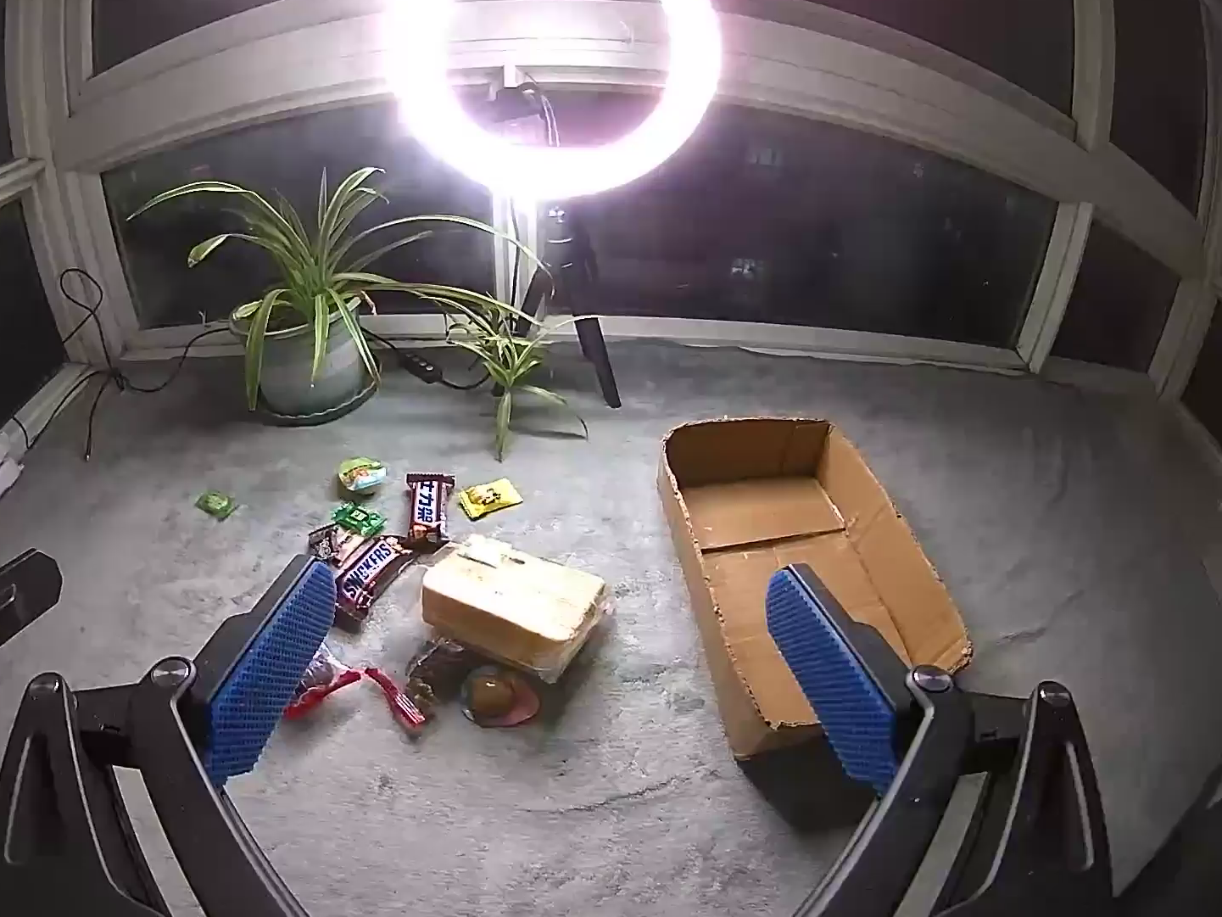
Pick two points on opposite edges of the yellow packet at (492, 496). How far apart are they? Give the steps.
Actual size ≈ 5.0 cm
Endpoints: (460, 507), (515, 489)
Size in pixels = sqrt((515 - 460)^2 + (507 - 489)^2) = 58 px
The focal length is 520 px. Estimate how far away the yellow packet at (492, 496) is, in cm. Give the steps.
Depth = focal length * actual size / size in pixels = 520 * 5.0 / 58 = 44.8 cm
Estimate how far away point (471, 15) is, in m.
0.409
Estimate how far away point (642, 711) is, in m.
0.285
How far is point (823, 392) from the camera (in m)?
0.572
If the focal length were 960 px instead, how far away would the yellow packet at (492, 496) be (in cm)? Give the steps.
Depth = focal length * actual size / size in pixels = 960 * 5.0 / 58 = 82.8 cm
